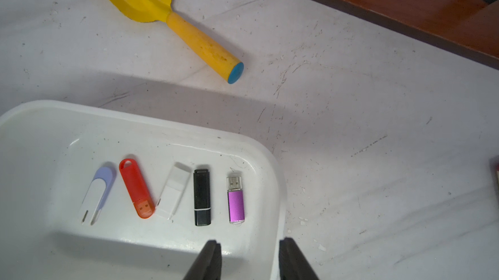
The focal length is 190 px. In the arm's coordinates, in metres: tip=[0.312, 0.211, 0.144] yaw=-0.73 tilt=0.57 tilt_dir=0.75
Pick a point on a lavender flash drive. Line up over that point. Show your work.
Lavender flash drive: pixel (236, 204)
Spot straight below the gripper: (244, 201)
Error right in the image ≈ -0.009 m
Error up in the image ≈ -0.002 m
Image right, in the arm's axes = (cos(yaw), sin(yaw)) = (cos(-0.73), sin(-0.73)) = (0.745, -0.667)
Image up, in the arm's axes = (-sin(yaw), cos(yaw)) = (0.667, 0.745)
Move = error right × image right + error up × image up = -0.009 × (0.745, -0.667) + (-0.002) × (0.667, 0.745) = (-0.008, 0.005) m
New position = tip + move = (0.312, 0.211) + (-0.008, 0.005) = (0.304, 0.216) m
Distance to move = √((-0.008)² + 0.005²) = 0.009 m
Lined up to begin with (within 0.02 m)? 0.009 < 0.02, so yes
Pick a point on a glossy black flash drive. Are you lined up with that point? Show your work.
Glossy black flash drive: pixel (202, 180)
Spot straight below the gripper: (244, 201)
Error right in the image ≈ -0.046 m
Error up in the image ≈ 0.022 m
Image right, in the arm's axes = (cos(yaw), sin(yaw)) = (cos(-0.73), sin(-0.73)) = (0.745, -0.667)
Image up, in the arm's axes = (-sin(yaw), cos(yaw)) = (0.667, 0.745)
Move = error right × image right + error up × image up = -0.046 × (0.745, -0.667) + 0.022 × (0.667, 0.745) = (-0.020, 0.047) m
New position = tip + move = (0.312, 0.211) + (-0.020, 0.047) = (0.292, 0.258) m
Distance to move = √((-0.020)² + 0.047²) = 0.051 m
Lined up (within 0.02 m)? 0.051 ≥ 0.02, so no
